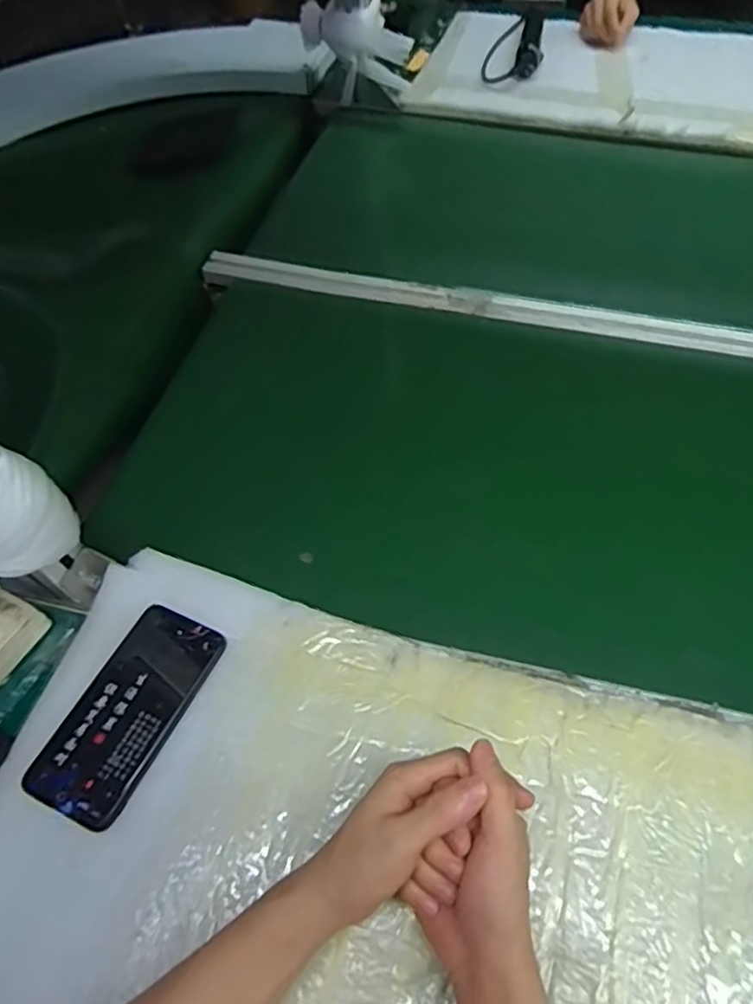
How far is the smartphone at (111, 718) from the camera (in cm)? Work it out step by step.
Opposite edges: (186, 616), (61, 814)
Physical size parallel to the image plane: about 17.7 cm
Size in pixels = sqrt((186 - 61)^2 + (814 - 616)^2) = 234 px
Focal length: about 650 px
Distance from the camera = focal length * physical size / size in pixels = 650 * 17.7 / 234 = 49.2 cm
